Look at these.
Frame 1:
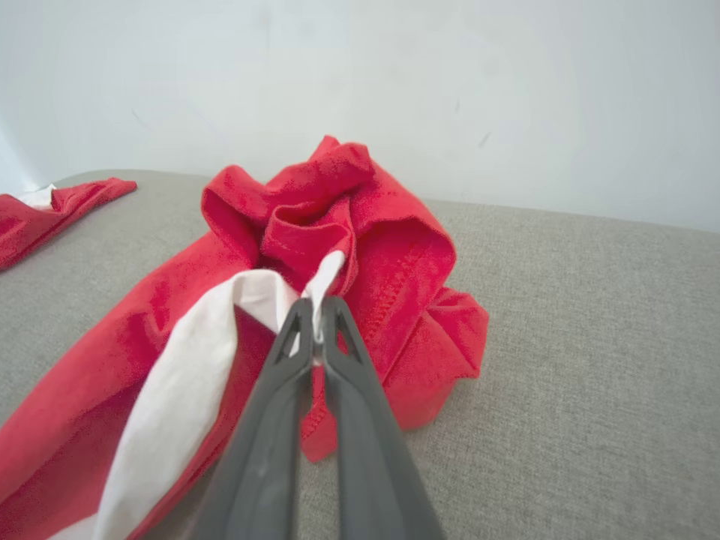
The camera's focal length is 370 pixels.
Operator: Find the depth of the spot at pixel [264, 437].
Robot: Approx. 6.2 cm
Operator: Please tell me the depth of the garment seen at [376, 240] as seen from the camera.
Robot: Approx. 14.3 cm
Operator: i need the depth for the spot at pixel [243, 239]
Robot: Approx. 14.8 cm
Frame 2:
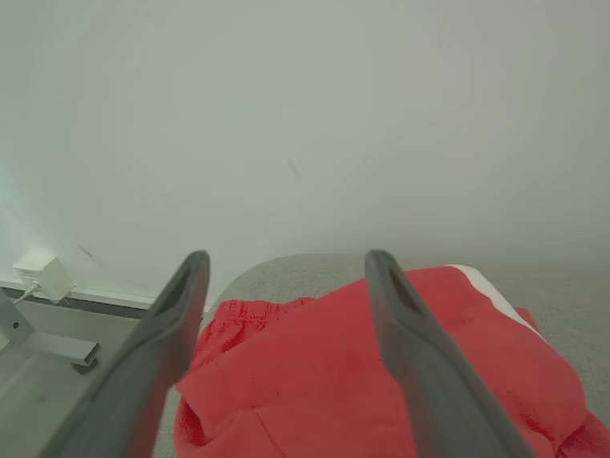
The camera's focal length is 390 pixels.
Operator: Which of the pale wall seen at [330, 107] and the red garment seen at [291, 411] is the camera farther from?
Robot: The pale wall
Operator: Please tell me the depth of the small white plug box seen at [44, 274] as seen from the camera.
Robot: Approx. 77.8 cm
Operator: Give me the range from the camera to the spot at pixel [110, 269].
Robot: Approx. 73.5 cm
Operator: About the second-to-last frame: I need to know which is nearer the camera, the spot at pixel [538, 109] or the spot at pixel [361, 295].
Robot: The spot at pixel [361, 295]
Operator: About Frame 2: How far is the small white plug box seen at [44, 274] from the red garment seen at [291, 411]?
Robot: Approx. 81.1 cm
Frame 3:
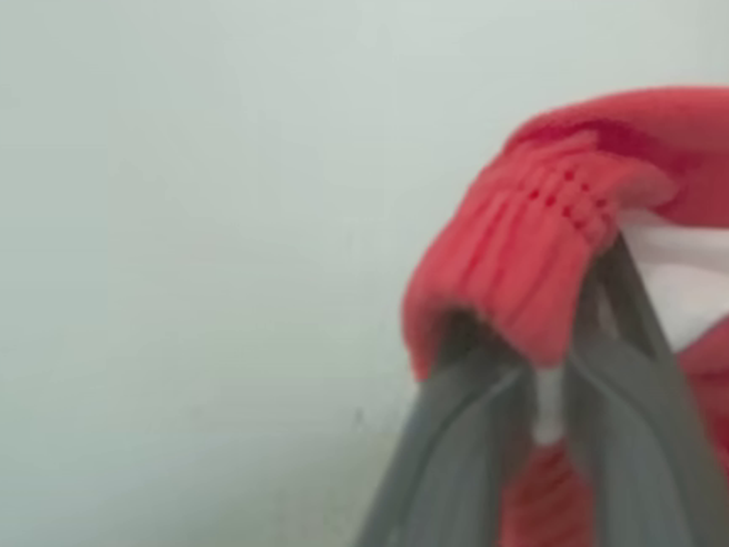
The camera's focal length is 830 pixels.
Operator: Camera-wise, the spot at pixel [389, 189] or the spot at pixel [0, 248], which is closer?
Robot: The spot at pixel [0, 248]
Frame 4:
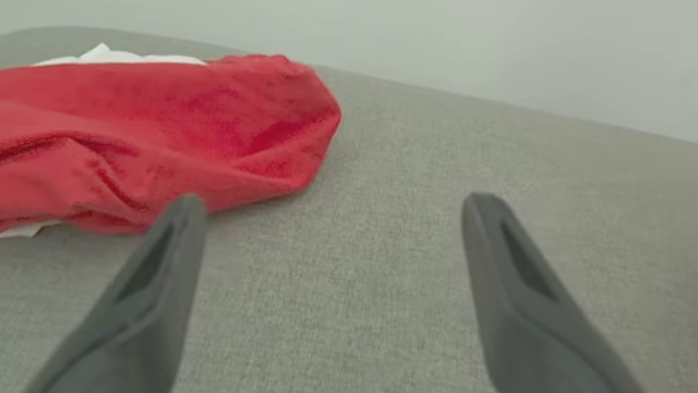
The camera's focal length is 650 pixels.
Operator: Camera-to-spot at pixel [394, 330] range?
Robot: Approx. 25.5 cm
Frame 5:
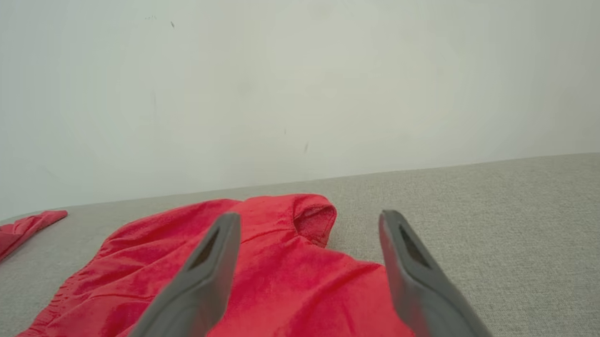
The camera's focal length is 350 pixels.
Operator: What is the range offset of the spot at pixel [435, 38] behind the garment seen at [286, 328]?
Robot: Approx. 35.1 cm
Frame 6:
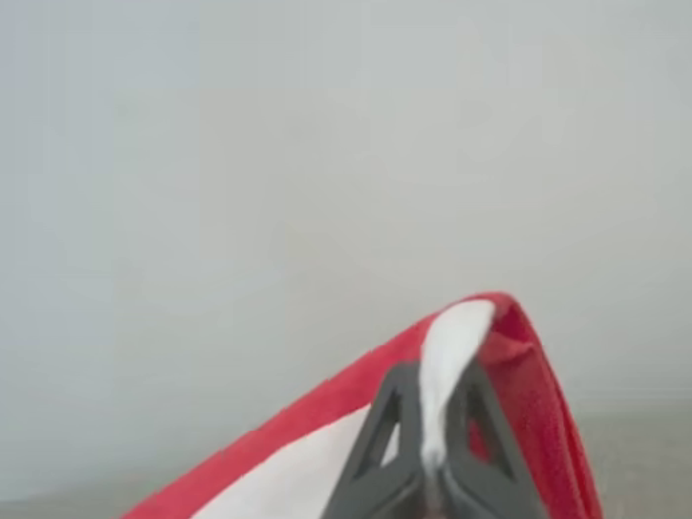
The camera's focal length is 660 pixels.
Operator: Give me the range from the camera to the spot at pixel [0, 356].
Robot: Approx. 71.0 cm
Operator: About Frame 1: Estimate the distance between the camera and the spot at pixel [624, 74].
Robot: Approx. 36.4 cm
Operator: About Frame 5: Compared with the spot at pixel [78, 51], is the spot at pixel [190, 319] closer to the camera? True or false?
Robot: True
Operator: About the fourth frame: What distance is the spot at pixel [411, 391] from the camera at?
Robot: Approx. 23.4 cm
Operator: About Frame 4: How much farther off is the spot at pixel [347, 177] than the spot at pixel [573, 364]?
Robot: Approx. 26.1 cm
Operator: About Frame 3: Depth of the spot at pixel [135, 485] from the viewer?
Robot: Approx. 50.8 cm
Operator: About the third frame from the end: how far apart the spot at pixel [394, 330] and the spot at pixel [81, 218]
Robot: Approx. 13.1 cm
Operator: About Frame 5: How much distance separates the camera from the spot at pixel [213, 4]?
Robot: Approx. 61.9 cm
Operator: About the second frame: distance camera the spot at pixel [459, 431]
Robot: Approx. 6.3 cm
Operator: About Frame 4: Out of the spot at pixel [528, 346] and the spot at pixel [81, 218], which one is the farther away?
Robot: The spot at pixel [81, 218]
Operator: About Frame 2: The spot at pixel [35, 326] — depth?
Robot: Approx. 81.2 cm
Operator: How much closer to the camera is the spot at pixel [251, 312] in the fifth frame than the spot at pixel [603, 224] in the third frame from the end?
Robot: 10.3 cm
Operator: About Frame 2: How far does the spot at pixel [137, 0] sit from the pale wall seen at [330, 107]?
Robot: Approx. 25.7 cm
